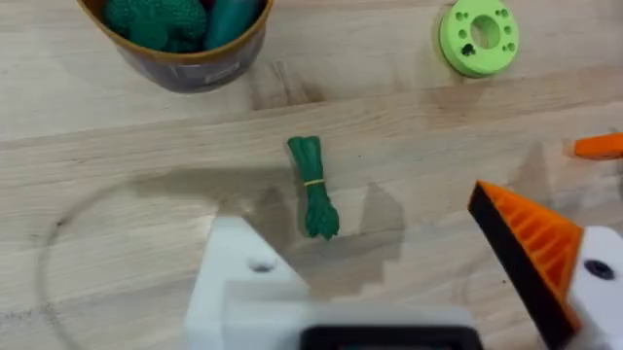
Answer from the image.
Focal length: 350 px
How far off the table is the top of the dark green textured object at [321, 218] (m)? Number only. 0.029
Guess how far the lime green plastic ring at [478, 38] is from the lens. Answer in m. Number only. 0.402
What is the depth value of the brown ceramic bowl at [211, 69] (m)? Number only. 0.267
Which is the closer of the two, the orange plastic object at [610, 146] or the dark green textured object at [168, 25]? dark green textured object
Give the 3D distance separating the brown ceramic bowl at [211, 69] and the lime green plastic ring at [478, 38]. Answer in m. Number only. 0.308
